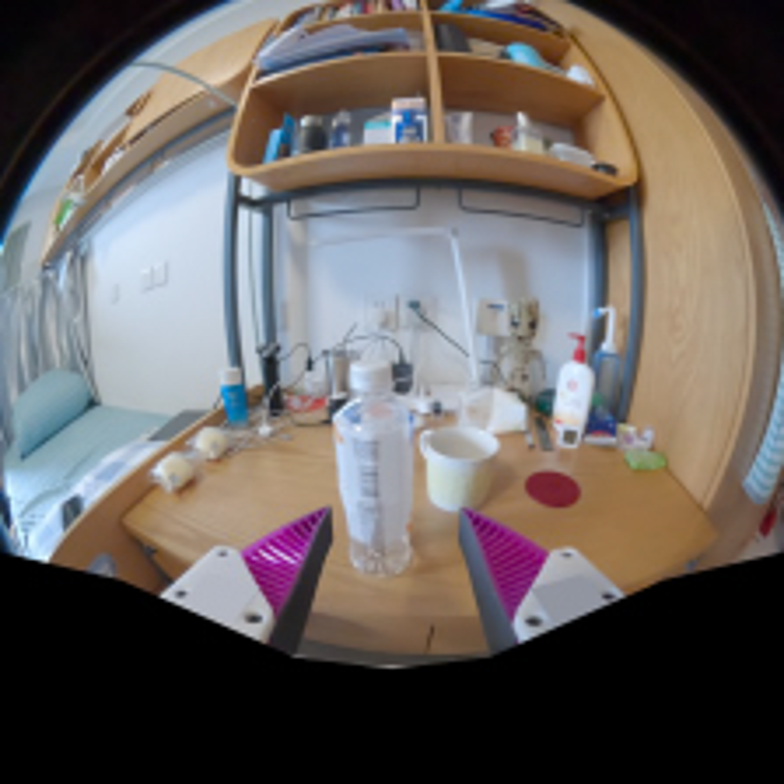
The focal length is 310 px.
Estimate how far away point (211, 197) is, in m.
0.673
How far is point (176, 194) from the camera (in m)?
0.668
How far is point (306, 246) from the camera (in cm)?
69.2
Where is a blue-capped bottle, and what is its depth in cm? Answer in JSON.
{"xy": [236, 397], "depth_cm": 52.6}
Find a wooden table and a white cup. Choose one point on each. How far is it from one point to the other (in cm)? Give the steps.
Wooden table: at (218, 512), depth ≈ 33.2 cm
White cup: at (460, 467), depth ≈ 31.8 cm
Gap in the image plane ≈ 31.4 cm
Depth gap = 33.2 − 31.8 = 1.4 cm
Total distance = √(gap in the image plane² + depth gap²) = √(31.4² + 1.4²) = 31.4 cm
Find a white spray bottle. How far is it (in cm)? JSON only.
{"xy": [572, 386], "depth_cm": 49.1}
